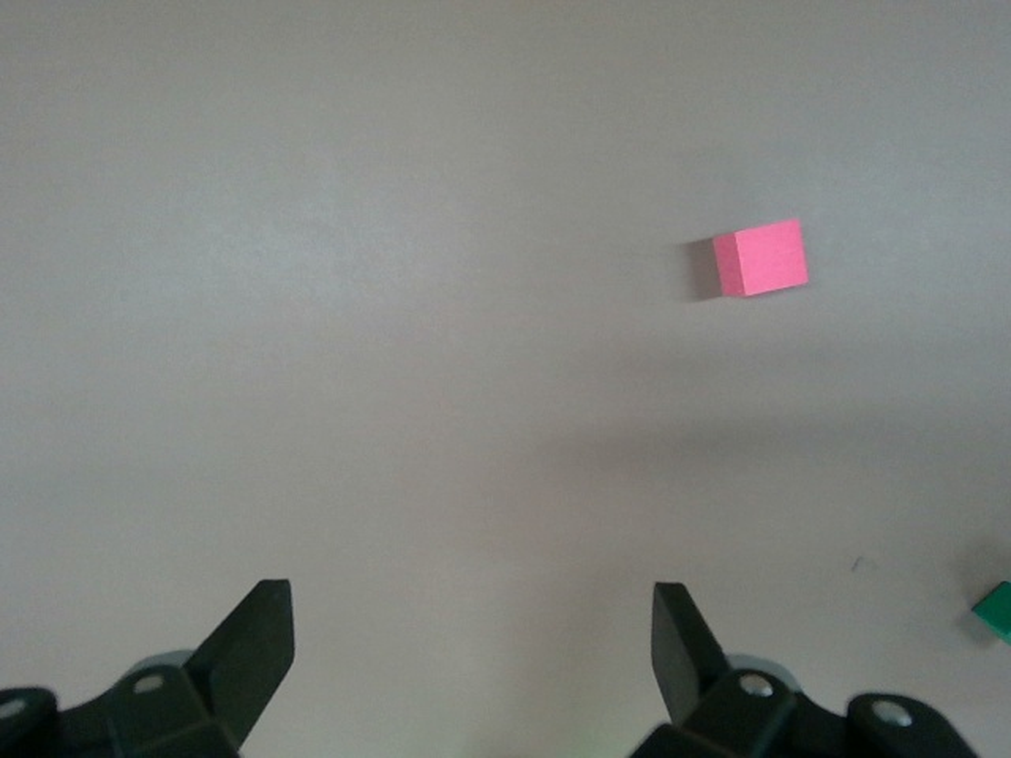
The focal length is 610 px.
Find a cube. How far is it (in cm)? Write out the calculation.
Location: (760, 259)
Opposite edges: (717, 269), (802, 250)
Apparent span = sqrt((802 - 717)**2 + (269 - 250)**2) = 87 px
Physical span ~ 7.7 cm
Distance from the camera = focal length * physical span / apparent span = 610 * 7.7 / 87 = 54.0 cm
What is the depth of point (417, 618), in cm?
66.9
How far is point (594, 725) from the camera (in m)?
0.69
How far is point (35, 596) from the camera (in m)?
0.66
